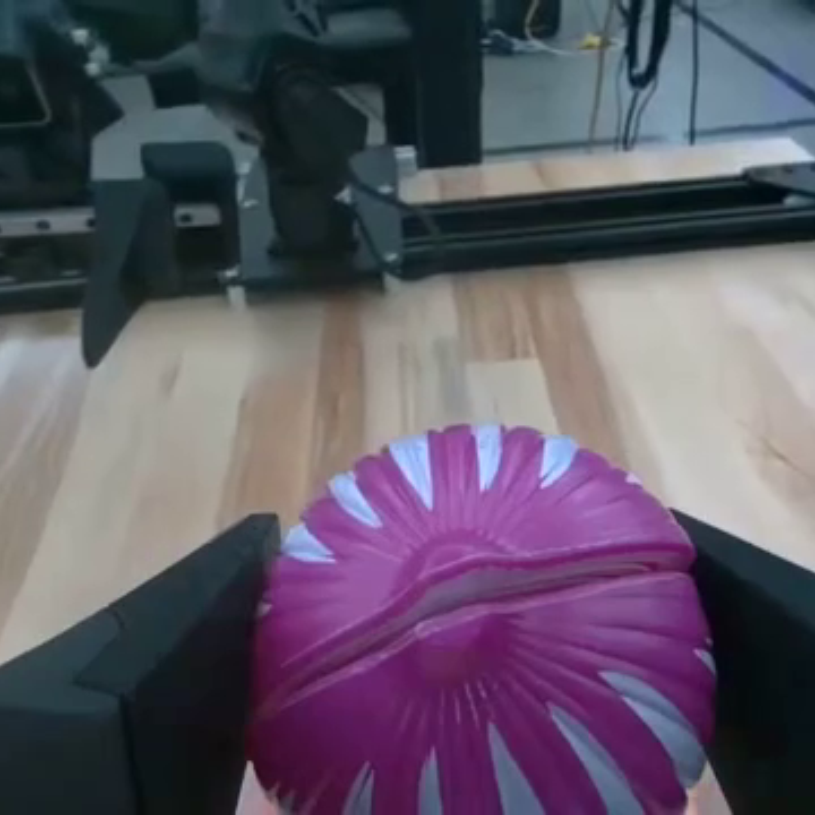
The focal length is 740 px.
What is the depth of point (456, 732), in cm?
6.7
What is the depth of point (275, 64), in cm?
41.5
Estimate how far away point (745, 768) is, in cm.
8.0
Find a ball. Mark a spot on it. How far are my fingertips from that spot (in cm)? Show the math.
Where the fingertips would meet: pixel (463, 539), depth ~ 10.9 cm
Ball: pixel (487, 671), depth ~ 6.9 cm
Forward = object depth - fingertip depth = 6.9 - 10.9 = -4.0 cm
Right of the fingertips ~ -0.2 cm
Down from the fingertips ~ 0.5 cm
Total distance = sqrt(forward**2 + right**2 + down**2) = sqrt((-4.0)**2 + (-0.2)**2 + 0.5**2) = 4.0 cm
